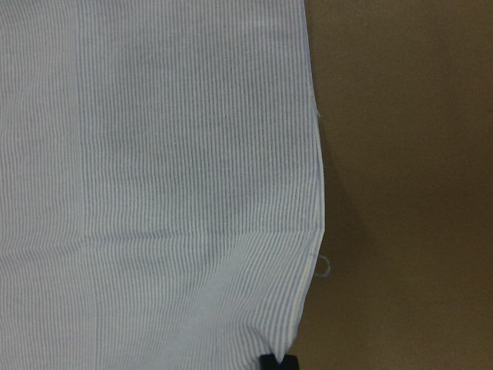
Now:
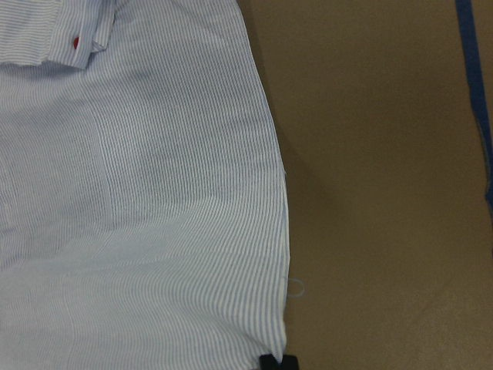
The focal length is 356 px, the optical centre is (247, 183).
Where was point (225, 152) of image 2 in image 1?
[240, 70]
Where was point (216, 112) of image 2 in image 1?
[237, 18]
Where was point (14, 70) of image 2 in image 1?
out of view
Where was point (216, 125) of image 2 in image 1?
[234, 35]
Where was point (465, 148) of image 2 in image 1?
out of view
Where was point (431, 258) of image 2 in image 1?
out of view
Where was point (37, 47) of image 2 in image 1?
out of view
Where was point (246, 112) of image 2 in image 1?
[276, 23]
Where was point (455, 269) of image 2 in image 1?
out of view
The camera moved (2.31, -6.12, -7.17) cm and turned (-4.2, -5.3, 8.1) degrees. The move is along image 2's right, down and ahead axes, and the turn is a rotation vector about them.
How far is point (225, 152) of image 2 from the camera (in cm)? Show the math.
In image 1: (240, 70)
Lens distortion: small
With the camera's turn undone = (240, 70) rotated by (4.2, 5.3, -8.1) degrees = (255, 40)
Shift in y = 40 - 152 = -112 px
Pixels from centre = 40 - 183 = -143 px
Depth = (focal length · move down - pixels from centre · move ahead) / shift = (356 · (-6.12) - (-143) · (-7.17)) / (-112) = (-2178.72 - 1025.31) / (-112) = -3204.03 / (-112) = 28.6 cm
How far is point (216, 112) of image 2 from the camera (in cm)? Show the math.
In image 1: (237, 18)
Lens distortion: small
With the camera's turn undone = (237, 18) rotated by (4.2, 5.3, -8.1) degrees = (244, -14)
Shift in y = -14 - 112 = -126 px
Pixels from centre = -14 - 183 = -197 px
Depth = (focal length · move down - pixels from centre · move ahead) / shift = (356 · (-6.12) - (-197) · (-7.17)) / (-126) = (-2178.72 - 1412.49) / (-126) = -3591.21 / (-126) = 28.5 cm
